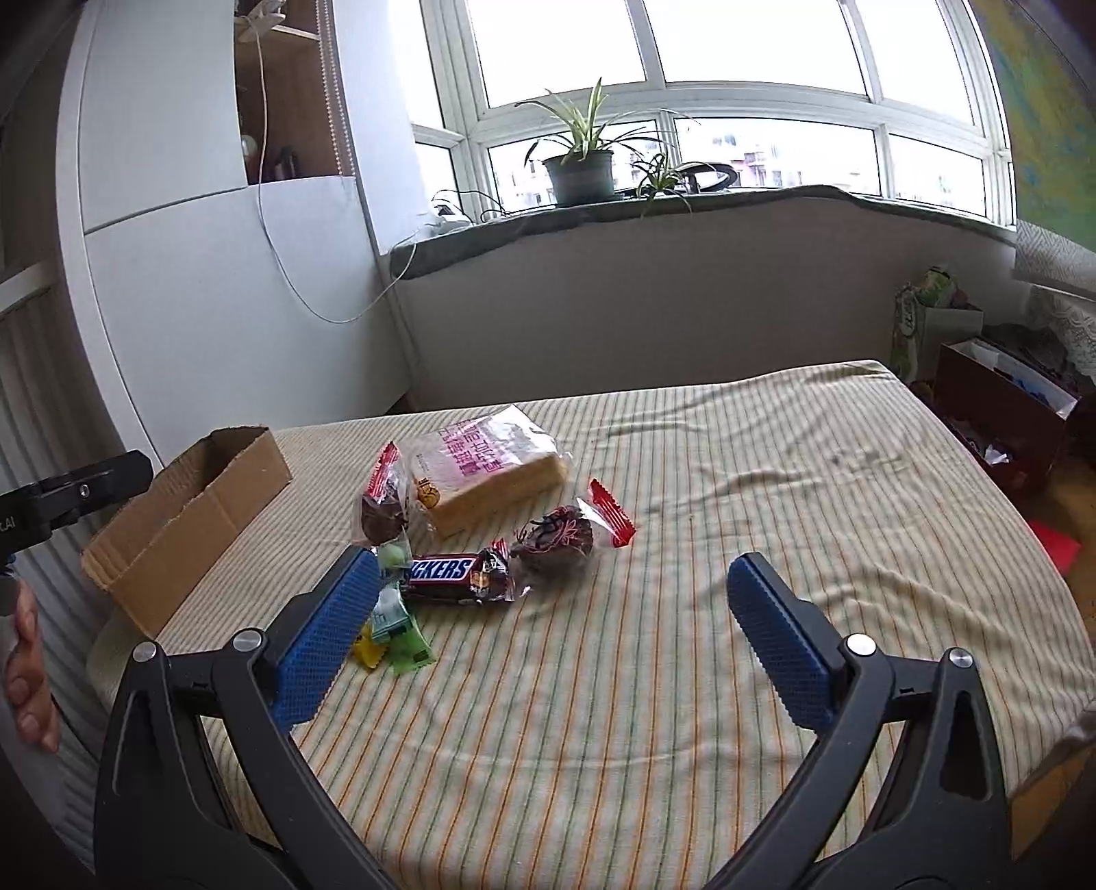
### Width of the bagged cake slice near (x=470, y=467) greater than 5.6 inches?
No

